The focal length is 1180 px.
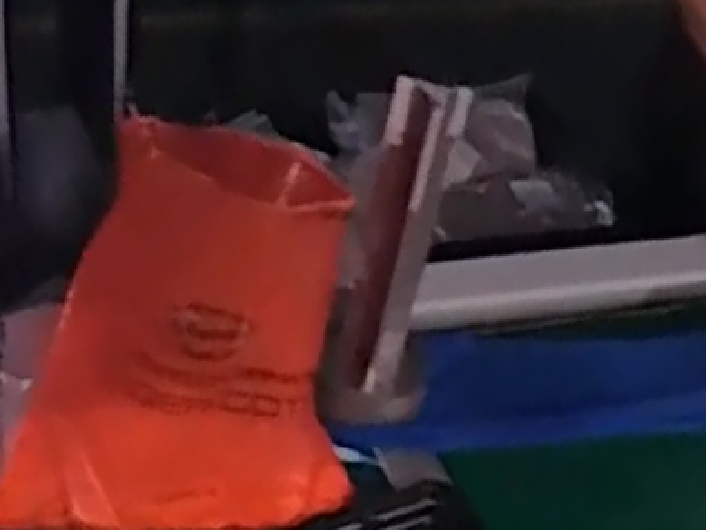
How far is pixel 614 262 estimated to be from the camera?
3.435 feet

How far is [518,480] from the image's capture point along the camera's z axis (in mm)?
880

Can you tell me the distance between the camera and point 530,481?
2.903ft

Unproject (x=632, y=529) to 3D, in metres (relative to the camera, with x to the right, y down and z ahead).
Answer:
(0.218, 0.207, 0.966)

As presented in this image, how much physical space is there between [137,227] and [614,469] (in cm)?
43.8

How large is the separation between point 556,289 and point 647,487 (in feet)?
0.604

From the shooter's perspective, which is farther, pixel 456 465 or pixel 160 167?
pixel 456 465

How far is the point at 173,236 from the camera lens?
0.632 m

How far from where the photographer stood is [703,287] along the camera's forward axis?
1038mm

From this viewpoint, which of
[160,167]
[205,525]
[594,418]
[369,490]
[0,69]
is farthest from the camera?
[0,69]

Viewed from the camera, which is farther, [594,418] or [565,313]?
[565,313]

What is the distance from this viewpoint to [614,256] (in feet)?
3.450

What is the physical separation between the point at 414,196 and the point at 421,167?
18mm

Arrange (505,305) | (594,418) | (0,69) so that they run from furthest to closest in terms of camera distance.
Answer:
(0,69) → (505,305) → (594,418)

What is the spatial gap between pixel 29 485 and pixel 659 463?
45.6 cm

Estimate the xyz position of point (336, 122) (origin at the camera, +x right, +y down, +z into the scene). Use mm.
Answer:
(-19, -164, 1362)

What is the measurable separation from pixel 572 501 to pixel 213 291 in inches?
16.31

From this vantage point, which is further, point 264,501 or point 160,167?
point 264,501

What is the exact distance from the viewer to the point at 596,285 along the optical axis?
1036mm

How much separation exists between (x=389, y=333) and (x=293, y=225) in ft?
0.788

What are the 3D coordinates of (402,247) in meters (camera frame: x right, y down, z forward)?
(0.030, -0.011, 0.748)

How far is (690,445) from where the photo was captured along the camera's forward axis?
0.871m

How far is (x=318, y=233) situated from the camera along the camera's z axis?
60.6 cm
